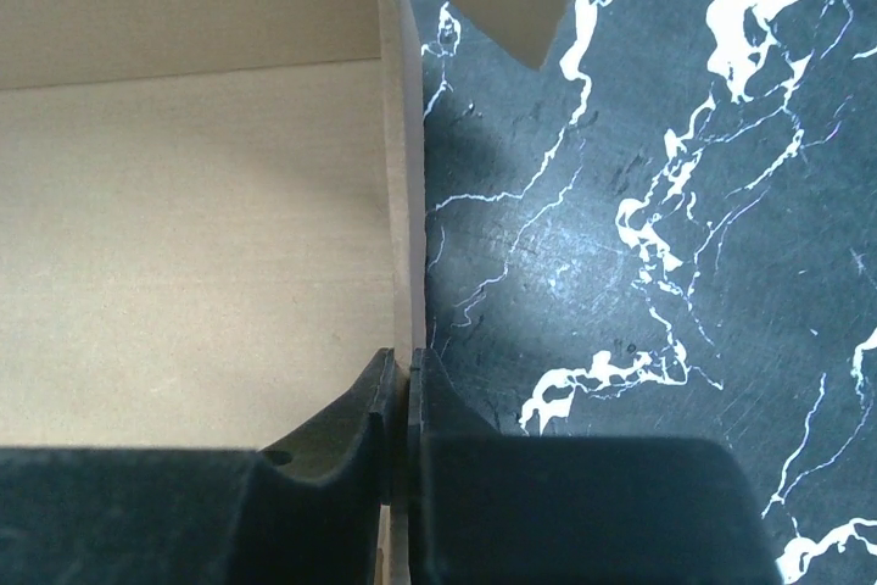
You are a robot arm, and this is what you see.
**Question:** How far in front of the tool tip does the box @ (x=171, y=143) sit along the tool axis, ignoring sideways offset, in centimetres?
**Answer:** Close to 10 cm.

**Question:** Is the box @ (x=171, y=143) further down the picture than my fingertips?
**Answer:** No.

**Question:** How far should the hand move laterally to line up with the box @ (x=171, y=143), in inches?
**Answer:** My estimate is 4 in to the left.

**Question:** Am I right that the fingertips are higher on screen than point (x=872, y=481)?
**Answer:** Yes.

